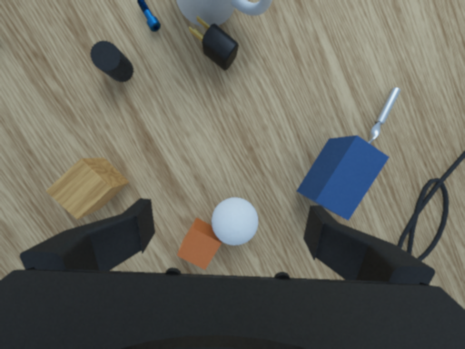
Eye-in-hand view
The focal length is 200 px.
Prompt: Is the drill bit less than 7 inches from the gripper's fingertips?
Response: no

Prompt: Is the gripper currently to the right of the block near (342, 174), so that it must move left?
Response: no

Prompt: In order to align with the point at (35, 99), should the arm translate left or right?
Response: left

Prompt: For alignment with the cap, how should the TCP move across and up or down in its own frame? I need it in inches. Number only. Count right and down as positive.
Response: (-4.5, -3.8)

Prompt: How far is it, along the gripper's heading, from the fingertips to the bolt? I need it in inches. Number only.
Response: 6.0

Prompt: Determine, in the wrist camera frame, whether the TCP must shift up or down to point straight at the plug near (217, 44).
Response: up

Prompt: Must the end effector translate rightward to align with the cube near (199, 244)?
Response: no

